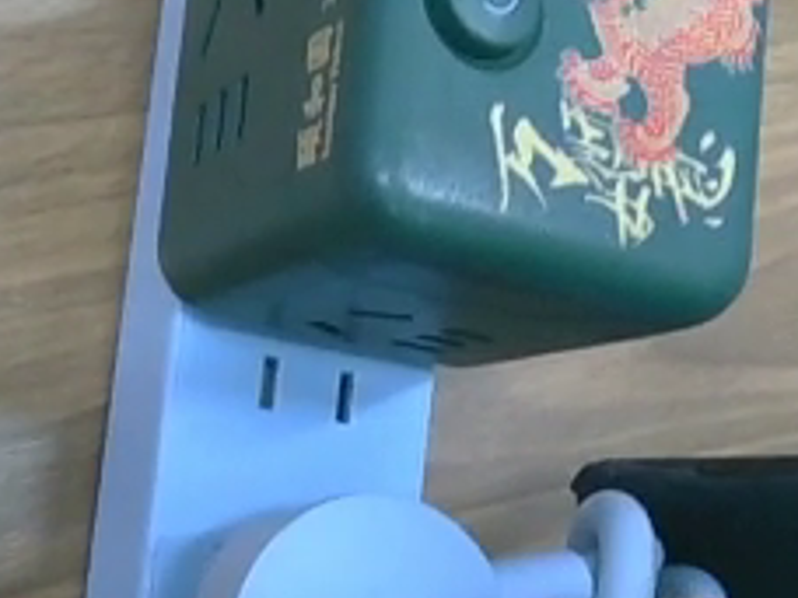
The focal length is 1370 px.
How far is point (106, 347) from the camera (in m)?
0.21
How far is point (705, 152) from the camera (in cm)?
16.0
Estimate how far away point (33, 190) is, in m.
0.21
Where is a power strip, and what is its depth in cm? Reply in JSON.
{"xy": [236, 428], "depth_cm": 19.6}
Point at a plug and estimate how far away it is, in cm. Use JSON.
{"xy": [470, 92], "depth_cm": 14.3}
